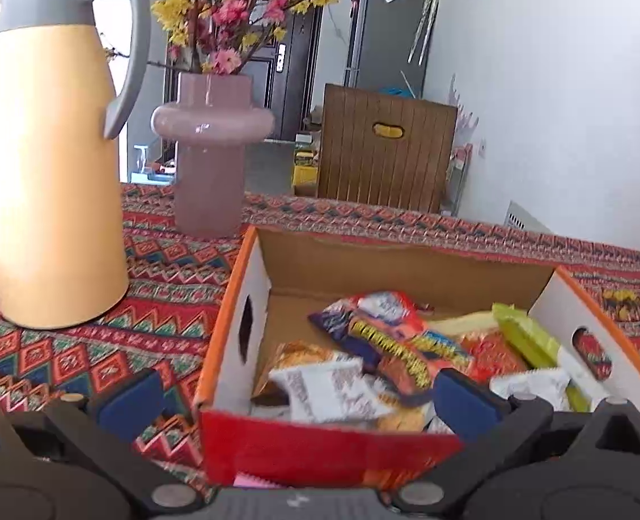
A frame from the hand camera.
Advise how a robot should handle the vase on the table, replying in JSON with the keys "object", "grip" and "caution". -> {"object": "pink vase", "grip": "hold the body gently and keep it upright", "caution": "it may be breakable, and the flowers could be knocked or spill out"}
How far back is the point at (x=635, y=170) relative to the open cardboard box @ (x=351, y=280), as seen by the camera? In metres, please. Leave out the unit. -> 0.482
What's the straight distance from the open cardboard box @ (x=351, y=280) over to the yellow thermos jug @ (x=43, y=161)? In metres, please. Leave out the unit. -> 0.293
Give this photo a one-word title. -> Snacks
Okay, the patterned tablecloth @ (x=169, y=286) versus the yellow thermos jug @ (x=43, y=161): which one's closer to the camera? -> yellow thermos jug
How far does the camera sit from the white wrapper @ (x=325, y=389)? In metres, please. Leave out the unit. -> 0.250
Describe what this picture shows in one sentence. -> A two-jawed gripper with blue pads is in front of an open box of packaged snacks on a patterned tablecloth, with a jug and a vase of flowers nearby.
